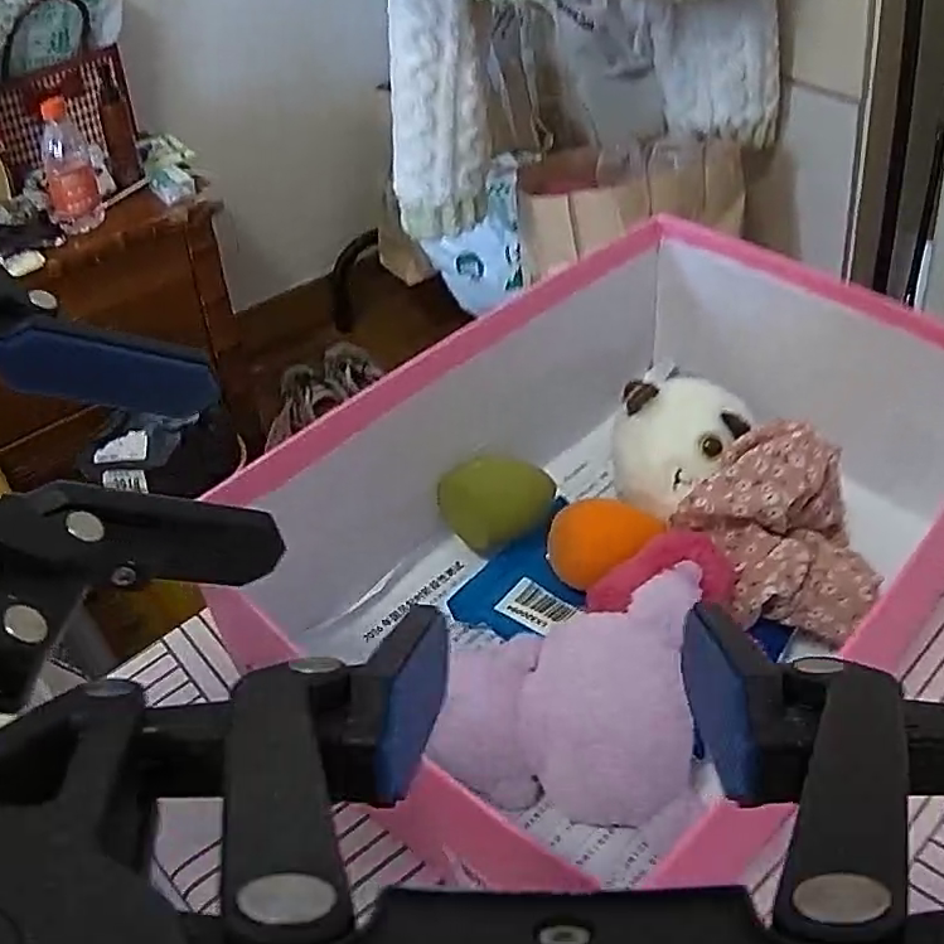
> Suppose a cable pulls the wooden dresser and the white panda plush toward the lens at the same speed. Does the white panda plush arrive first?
yes
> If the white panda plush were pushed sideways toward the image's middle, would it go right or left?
left
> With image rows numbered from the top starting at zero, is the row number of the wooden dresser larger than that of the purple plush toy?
no
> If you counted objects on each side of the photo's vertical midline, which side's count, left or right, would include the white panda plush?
right
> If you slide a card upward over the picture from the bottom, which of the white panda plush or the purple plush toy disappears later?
the white panda plush
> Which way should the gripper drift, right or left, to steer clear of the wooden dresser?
right
